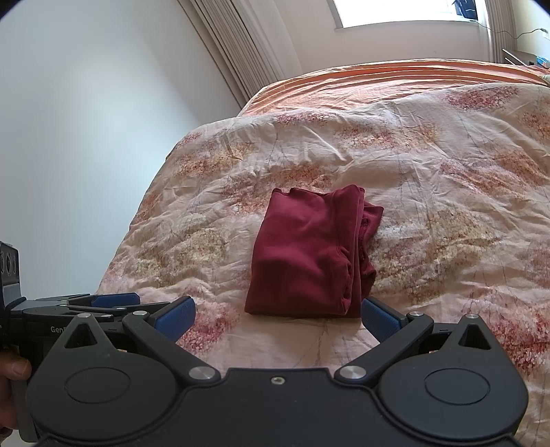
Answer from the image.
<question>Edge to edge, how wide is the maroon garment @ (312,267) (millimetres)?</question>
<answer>219 mm</answer>
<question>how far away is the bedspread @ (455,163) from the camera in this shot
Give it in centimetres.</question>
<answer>45.4 cm</answer>
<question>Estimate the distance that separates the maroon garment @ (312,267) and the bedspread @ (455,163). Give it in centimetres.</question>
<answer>39.7 cm</answer>
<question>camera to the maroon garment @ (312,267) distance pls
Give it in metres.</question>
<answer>0.442 m</answer>
